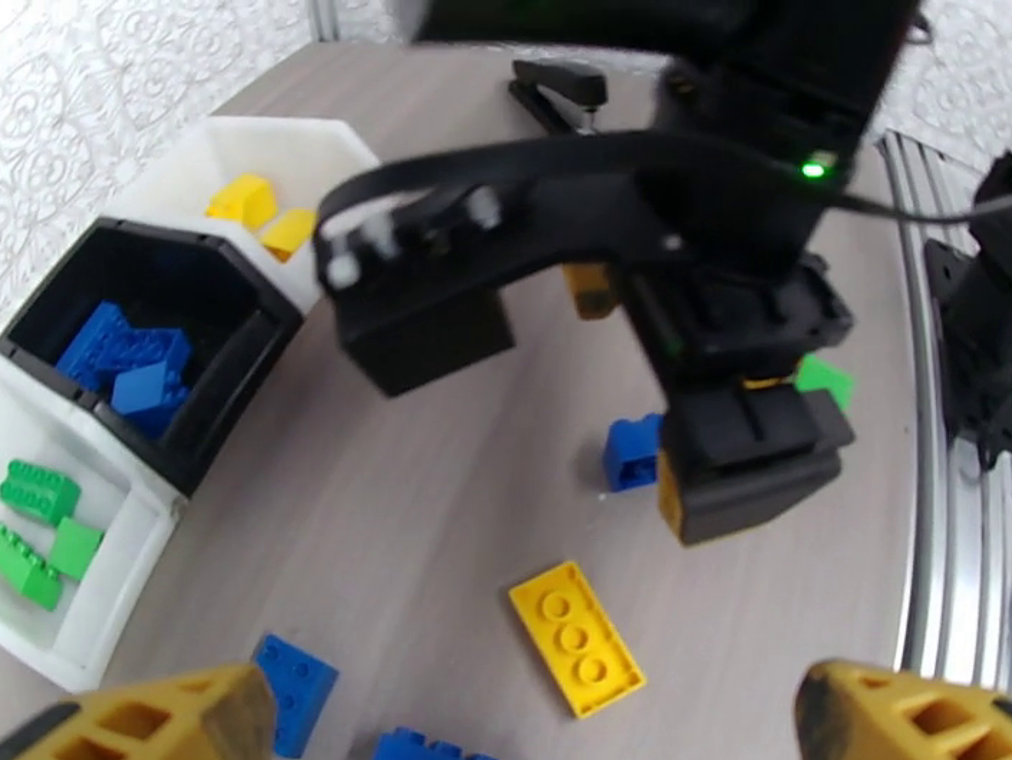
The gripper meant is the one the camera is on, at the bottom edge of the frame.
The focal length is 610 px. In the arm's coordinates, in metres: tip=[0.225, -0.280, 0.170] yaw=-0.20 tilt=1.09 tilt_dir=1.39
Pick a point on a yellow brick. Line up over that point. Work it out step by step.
Yellow brick: at (574, 638)
Going straight down, the gripper lands at: (533, 755)
Offset right in the picture ≈ 0.017 m
Offset up in the picture ≈ 0.051 m
Picture right, in the arm's axes = (cos(yaw), sin(yaw)) = (cos(-0.20), sin(-0.20)) = (0.980, -0.199)
Picture up, in the arm's axes = (-sin(yaw), cos(yaw)) = (0.199, 0.980)
Move = offset right · picture right + offset up · picture up = 0.017 · (0.980, -0.199) + 0.051 · (0.199, 0.980) = (0.027, 0.047) m
New position = tip + move = (0.225, -0.280) + (0.027, 0.047) = (0.252, -0.233) m
Distance to move = √(0.027² + 0.047²) = 0.054 m
Lined up before the move (within 0.02 m)? 0.054 ≥ 0.02, so no
